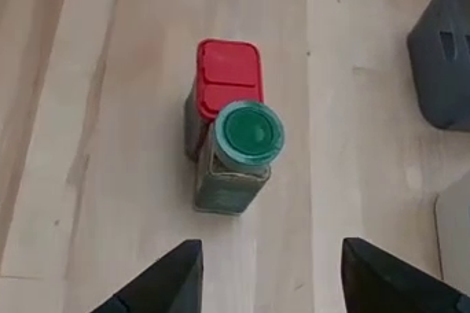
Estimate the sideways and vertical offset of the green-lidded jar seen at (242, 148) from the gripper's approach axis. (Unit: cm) It's 0.2 centimetres to the left and 2.1 centimetres down in the gripper's frame.
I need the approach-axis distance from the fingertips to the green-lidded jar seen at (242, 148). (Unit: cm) I'd say 16.2 centimetres.
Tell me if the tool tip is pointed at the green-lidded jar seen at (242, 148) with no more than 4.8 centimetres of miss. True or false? true
